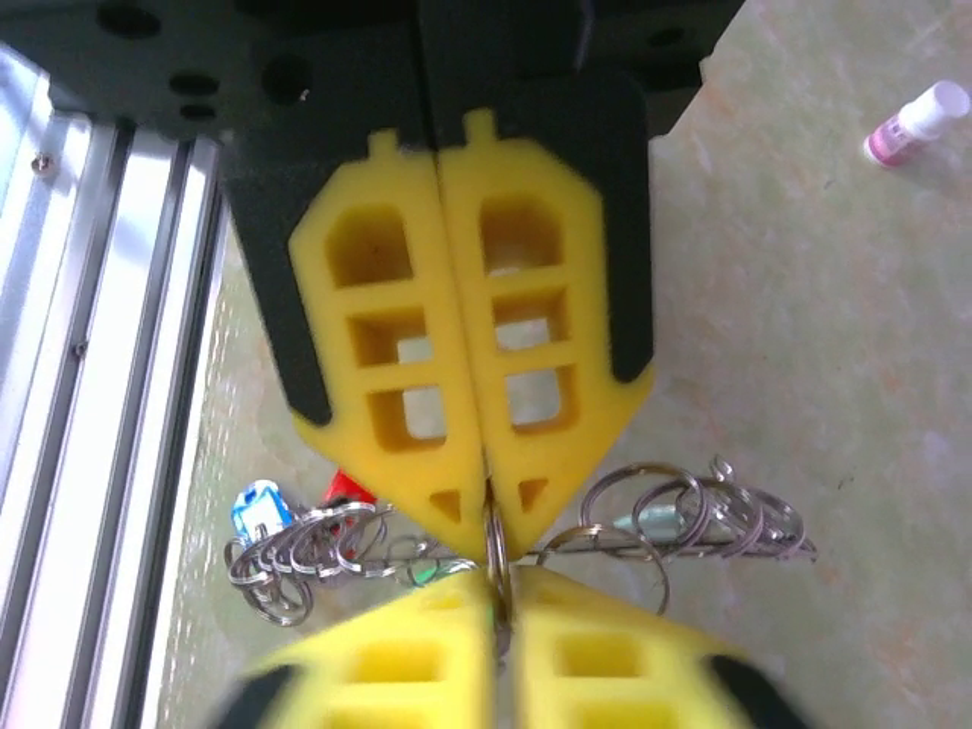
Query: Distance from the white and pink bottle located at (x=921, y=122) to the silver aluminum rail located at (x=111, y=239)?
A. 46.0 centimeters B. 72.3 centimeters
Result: A
